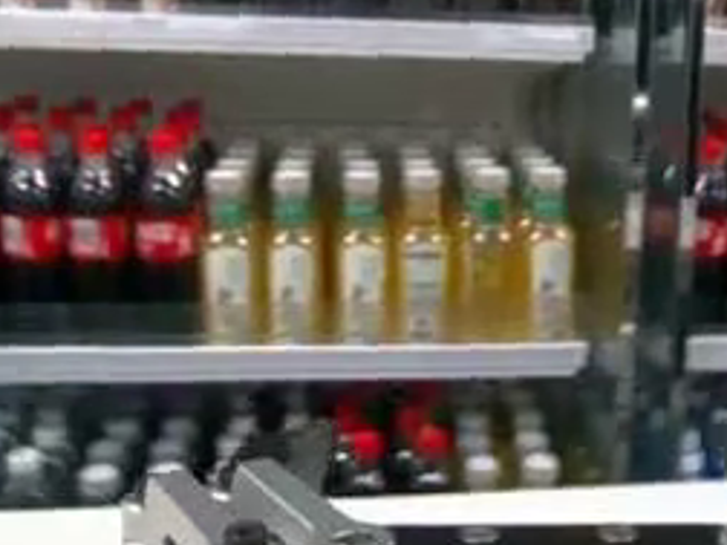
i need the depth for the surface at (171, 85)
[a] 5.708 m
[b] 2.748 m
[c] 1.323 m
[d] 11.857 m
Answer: [c]
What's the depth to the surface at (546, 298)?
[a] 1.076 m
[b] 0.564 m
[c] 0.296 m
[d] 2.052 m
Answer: [a]
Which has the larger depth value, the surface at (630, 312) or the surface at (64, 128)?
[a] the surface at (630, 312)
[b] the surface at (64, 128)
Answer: [b]
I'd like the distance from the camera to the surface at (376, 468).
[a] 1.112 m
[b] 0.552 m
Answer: [a]
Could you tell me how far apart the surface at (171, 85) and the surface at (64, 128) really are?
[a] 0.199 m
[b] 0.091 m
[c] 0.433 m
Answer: [a]
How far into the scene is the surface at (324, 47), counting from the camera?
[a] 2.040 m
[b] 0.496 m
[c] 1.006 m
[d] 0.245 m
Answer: [c]
